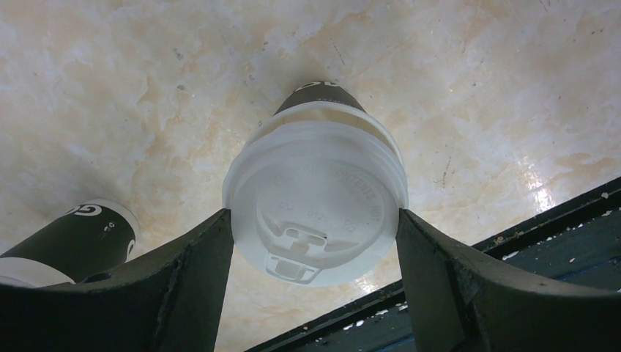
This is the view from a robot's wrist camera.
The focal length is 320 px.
what is distance of pixel x=60, y=207 to the camera
Answer:
31.3 centimeters
What's the distance from my viewpoint to pixel x=70, y=241?
Answer:
24.9 centimeters
Compare the depth of pixel x=141, y=248 and pixel x=347, y=182; which is closer to the camera?
Answer:
Pixel x=347, y=182
